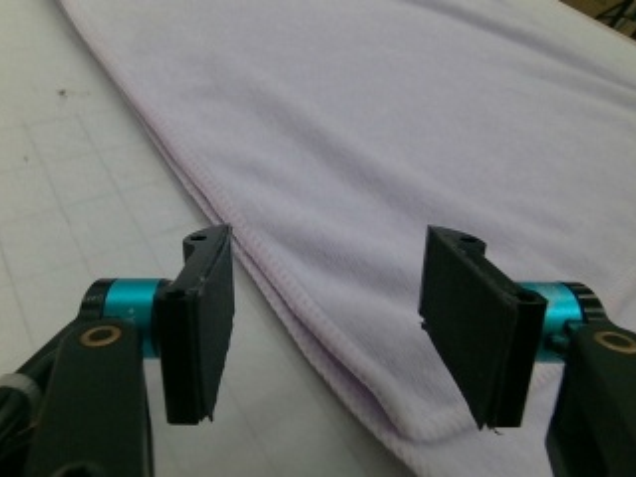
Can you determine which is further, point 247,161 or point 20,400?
point 247,161

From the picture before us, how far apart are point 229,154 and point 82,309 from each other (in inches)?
4.52

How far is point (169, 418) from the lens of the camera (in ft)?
0.234

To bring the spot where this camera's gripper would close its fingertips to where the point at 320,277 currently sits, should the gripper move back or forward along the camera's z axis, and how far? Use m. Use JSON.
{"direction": "forward", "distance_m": 0.035}

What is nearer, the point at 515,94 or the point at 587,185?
the point at 587,185

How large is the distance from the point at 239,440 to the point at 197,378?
46mm

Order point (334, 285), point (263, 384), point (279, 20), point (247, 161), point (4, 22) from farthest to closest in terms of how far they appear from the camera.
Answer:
point (279, 20) > point (4, 22) > point (247, 161) > point (334, 285) > point (263, 384)

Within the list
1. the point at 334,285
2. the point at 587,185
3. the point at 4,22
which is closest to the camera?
the point at 334,285

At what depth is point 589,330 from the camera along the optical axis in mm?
72

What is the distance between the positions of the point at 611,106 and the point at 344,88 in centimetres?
20.6

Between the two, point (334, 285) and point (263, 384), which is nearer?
point (263, 384)

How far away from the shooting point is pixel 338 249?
6.29 inches

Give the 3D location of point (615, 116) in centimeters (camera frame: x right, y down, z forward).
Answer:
(20.1, -8.3, 30.6)

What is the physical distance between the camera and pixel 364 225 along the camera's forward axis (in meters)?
0.172

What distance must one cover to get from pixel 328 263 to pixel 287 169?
0.050m

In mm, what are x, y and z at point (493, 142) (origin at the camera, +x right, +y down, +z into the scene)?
(95, -53, 241)

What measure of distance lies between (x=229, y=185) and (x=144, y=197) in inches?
1.28

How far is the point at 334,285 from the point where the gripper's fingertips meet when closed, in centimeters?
3.6

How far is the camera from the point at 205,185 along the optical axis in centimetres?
16.2

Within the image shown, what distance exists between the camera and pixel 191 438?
0.346ft

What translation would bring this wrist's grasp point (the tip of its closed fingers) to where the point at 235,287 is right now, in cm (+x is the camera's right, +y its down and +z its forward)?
(-2.8, 0.8, 2.4)

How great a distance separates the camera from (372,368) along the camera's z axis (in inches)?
5.13

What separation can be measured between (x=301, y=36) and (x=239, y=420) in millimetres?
232

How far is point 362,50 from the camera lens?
0.275 meters

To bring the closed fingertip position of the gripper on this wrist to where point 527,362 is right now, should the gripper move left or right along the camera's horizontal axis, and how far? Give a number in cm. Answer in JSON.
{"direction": "right", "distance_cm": 3.3}

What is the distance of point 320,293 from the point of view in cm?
14.4

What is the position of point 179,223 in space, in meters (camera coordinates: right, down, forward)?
(-0.049, -0.005, 0.148)
